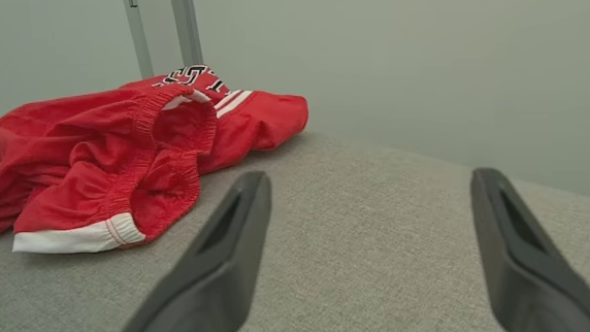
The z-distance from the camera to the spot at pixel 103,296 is 0.330 meters.
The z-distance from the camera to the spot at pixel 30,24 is 0.792 meters.
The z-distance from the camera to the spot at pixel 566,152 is 0.650 meters.
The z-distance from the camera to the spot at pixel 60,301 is 0.332 meters.
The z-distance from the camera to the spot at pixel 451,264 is 0.315 meters.
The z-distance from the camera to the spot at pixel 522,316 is 0.080 meters.
